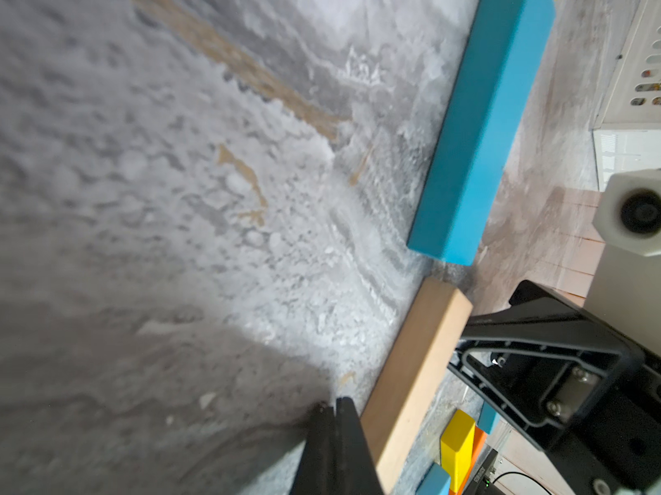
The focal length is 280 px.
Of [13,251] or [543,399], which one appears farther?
[543,399]

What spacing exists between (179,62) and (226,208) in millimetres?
22

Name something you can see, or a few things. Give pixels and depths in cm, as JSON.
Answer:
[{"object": "teal block", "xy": [481, 128], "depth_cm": 8.7}]

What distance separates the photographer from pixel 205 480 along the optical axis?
6.8cm

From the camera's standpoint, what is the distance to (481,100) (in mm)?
87

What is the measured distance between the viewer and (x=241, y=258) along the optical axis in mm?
59

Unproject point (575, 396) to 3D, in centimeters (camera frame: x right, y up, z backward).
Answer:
(11.5, -6.5, -12.6)

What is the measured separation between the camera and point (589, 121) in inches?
10.52

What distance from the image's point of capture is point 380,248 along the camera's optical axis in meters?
0.091

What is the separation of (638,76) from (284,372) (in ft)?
1.340

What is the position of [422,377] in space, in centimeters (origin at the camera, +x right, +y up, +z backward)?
(3.7, -4.9, -10.9)

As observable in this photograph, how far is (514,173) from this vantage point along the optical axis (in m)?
0.161

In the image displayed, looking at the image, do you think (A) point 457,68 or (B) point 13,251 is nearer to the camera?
(B) point 13,251

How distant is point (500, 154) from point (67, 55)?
4.43 inches

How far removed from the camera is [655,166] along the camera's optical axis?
0.332m

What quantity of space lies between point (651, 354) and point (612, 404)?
0.090 ft

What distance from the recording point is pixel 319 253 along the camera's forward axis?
0.073 meters

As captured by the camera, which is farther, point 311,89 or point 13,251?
point 311,89
